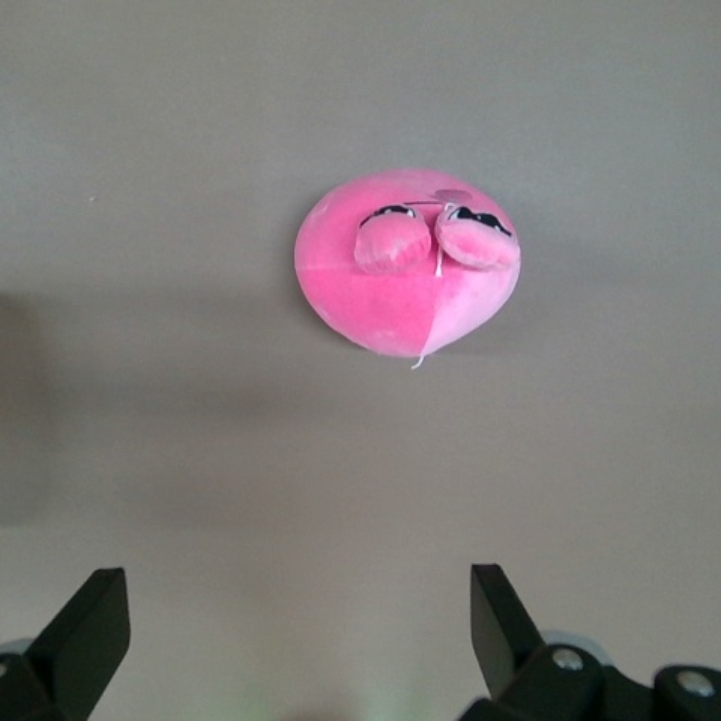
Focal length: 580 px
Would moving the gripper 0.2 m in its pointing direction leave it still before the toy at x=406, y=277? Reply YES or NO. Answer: YES.
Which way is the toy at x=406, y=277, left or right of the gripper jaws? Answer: Right.
